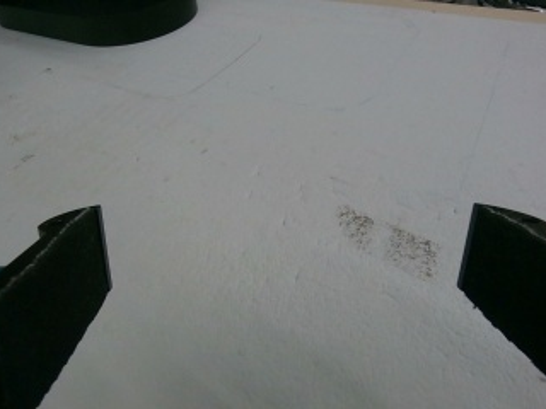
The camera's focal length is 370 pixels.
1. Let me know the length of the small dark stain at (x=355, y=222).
approximately 0.023 m
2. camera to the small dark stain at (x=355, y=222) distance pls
approximately 0.189 m
